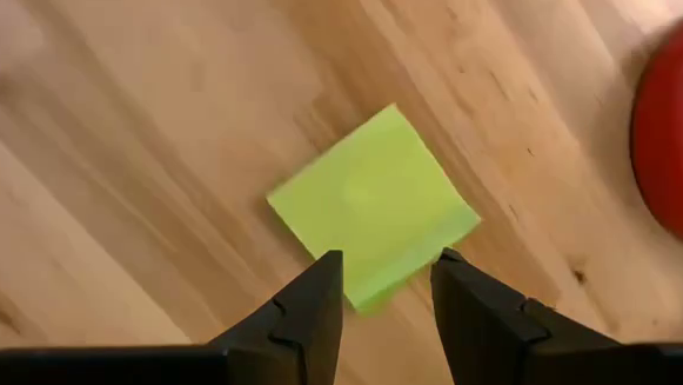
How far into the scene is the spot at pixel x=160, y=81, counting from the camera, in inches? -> 6.8 inches
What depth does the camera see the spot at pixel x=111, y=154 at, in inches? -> 6.8 inches
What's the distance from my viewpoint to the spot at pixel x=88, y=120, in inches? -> 6.7 inches
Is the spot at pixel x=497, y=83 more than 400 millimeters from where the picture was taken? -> No
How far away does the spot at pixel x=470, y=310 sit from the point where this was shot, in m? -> 0.078 meters
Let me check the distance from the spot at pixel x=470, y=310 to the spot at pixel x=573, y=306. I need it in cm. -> 17.2 centimeters
